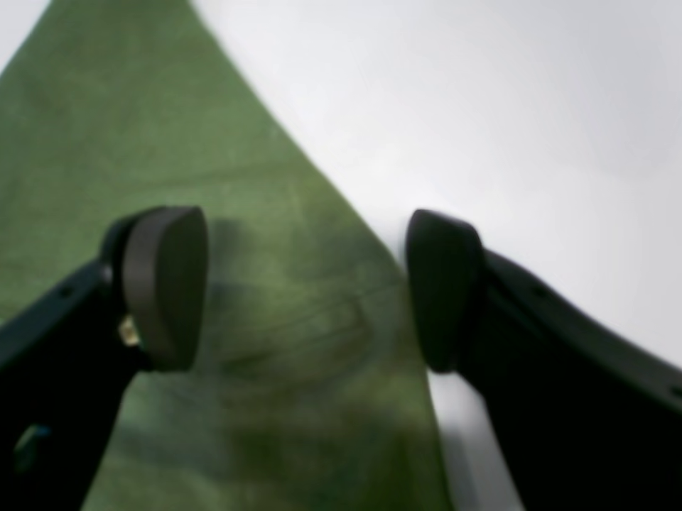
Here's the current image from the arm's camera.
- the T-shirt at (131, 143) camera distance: 0.153 m
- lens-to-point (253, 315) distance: 0.142 m
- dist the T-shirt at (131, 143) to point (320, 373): 0.119 m
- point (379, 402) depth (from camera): 0.141 m
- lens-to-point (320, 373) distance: 0.142 m
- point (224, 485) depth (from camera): 0.142 m
